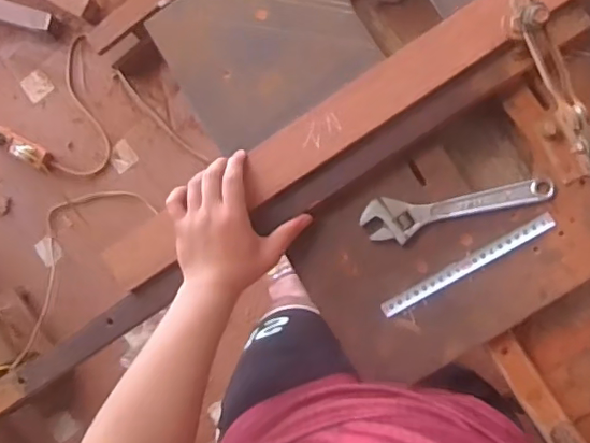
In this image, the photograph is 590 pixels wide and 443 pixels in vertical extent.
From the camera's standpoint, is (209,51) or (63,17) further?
(63,17)

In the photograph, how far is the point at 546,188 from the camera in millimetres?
654

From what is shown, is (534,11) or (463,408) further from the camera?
(463,408)

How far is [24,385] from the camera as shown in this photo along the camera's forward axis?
724 millimetres

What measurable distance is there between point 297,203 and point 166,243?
0.156 m

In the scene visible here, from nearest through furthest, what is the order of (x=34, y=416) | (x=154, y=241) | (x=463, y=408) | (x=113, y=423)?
(x=113, y=423) → (x=463, y=408) → (x=154, y=241) → (x=34, y=416)

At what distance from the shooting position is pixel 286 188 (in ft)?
2.176

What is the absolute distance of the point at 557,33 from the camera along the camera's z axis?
2.106ft

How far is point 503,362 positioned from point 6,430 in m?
1.399

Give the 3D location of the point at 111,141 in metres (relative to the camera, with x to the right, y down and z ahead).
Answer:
(-0.487, -0.212, 1.691)

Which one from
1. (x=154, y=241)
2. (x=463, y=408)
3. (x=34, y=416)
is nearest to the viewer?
(x=463, y=408)

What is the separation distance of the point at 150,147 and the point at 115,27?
313mm

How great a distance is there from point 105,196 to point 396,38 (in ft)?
3.643

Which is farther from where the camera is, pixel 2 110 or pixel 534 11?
pixel 2 110

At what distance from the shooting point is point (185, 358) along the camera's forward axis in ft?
1.828

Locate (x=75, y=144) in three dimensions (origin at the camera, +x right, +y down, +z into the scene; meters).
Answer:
(-0.584, -0.205, 1.702)

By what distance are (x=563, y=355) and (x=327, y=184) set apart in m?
0.324

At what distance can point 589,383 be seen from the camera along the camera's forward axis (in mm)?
688

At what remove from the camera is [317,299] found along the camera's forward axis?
69.6cm

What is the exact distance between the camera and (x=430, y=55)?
64.7 cm

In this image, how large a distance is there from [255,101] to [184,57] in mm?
98

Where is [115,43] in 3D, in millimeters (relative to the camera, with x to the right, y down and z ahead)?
(-461, -457, 1639)

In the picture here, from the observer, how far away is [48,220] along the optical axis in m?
1.675
